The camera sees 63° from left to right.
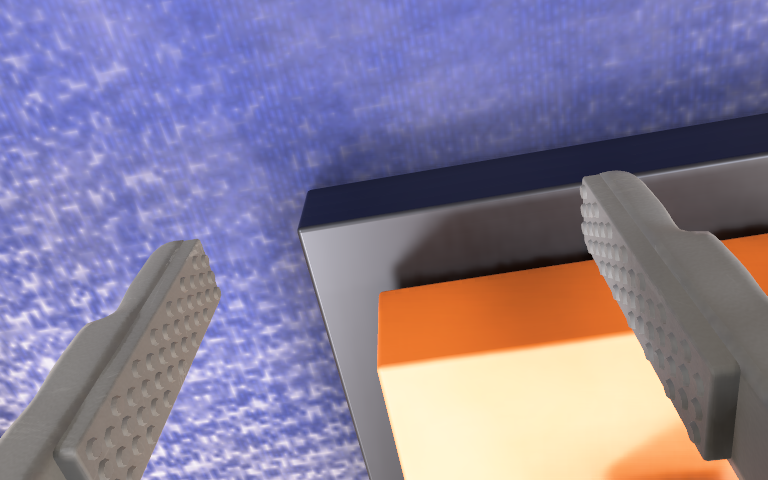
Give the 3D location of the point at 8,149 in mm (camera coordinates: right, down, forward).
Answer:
(-147, -35, 244)

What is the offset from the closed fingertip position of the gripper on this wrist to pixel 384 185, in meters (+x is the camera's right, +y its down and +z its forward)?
(-0.001, -0.021, 0.103)

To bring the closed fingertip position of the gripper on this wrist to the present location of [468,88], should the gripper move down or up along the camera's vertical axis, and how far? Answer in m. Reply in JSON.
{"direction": "up", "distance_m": 0.056}

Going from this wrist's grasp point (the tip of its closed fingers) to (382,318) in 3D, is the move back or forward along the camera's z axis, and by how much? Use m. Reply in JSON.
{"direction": "forward", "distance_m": 0.073}

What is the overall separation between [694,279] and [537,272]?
0.126m

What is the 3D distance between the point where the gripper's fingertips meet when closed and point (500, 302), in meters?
0.080

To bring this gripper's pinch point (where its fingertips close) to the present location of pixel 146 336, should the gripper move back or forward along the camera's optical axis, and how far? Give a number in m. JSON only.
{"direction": "back", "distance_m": 0.029}

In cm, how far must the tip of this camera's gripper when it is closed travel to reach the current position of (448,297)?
8.1

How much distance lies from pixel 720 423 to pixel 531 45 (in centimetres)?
17.2

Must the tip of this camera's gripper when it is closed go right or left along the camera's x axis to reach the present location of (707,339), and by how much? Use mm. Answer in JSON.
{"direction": "right", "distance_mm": 39}

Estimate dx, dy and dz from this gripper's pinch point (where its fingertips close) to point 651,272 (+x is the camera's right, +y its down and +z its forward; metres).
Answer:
(0.039, 0.005, -0.041)

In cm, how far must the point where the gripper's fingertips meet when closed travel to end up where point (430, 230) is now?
8.6

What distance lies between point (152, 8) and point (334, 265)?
0.110 m

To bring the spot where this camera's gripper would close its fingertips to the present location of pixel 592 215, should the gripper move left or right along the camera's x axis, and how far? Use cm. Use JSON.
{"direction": "right", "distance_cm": 3.9}

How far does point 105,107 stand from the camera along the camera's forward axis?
0.772ft

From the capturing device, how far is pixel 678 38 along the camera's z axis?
8.72 inches

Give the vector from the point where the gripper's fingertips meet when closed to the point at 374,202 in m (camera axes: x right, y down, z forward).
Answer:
(-0.005, -0.014, 0.092)

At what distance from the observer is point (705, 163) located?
8.16 inches

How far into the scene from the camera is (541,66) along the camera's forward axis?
227mm

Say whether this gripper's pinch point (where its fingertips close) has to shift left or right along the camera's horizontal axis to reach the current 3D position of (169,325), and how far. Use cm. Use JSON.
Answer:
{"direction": "left", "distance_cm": 4.1}
